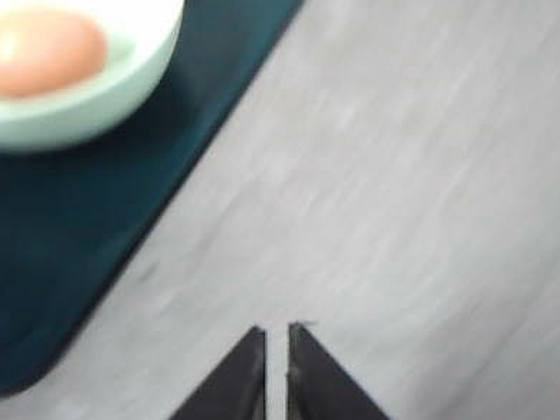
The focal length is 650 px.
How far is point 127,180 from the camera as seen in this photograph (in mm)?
283

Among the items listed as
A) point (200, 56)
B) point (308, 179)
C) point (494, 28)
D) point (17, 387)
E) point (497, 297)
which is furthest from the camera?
point (494, 28)

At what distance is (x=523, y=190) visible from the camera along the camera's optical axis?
0.964 feet

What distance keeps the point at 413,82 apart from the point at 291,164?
7.9cm

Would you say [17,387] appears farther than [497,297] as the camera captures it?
No

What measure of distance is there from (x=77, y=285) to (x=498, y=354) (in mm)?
167

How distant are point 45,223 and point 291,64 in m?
0.14

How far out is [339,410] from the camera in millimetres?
91

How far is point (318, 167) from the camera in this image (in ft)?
0.97

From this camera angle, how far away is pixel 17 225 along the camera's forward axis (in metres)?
0.27

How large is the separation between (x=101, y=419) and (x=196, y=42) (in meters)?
0.18

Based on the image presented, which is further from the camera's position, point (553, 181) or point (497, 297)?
point (553, 181)

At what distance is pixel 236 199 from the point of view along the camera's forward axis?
28.6 cm

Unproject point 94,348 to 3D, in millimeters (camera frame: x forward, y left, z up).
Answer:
(251, 71, -53)

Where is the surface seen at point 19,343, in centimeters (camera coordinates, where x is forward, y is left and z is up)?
(24.5, 9.7, -5.0)

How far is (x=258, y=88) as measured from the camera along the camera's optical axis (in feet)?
1.04

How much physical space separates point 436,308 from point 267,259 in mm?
72

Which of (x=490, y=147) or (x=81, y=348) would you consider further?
(x=490, y=147)

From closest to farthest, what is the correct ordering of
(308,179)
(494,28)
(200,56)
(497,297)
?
(497,297)
(308,179)
(200,56)
(494,28)

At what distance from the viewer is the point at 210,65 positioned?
1.037 feet

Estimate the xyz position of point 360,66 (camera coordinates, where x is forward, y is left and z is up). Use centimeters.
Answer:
(32.5, -4.1, 7.2)

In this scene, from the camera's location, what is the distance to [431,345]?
0.845 feet

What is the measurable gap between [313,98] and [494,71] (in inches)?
3.71
